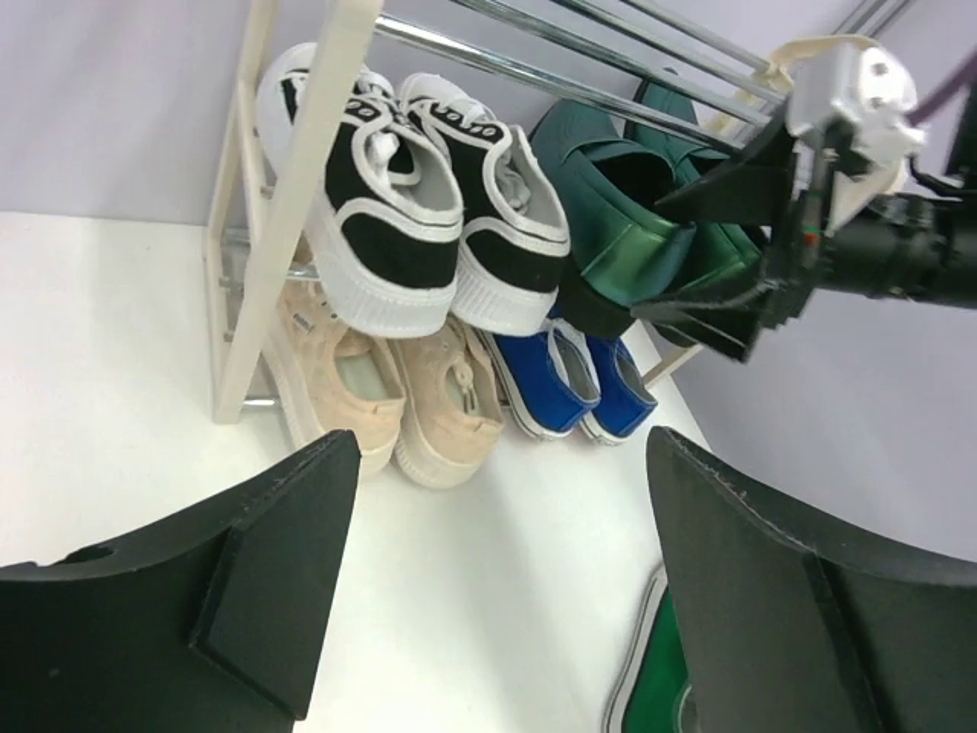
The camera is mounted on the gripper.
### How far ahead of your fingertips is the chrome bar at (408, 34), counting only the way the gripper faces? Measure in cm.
19.1 centimetres

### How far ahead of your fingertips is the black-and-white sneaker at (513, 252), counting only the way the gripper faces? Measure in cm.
20.1 centimetres

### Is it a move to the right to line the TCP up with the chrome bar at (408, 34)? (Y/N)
N

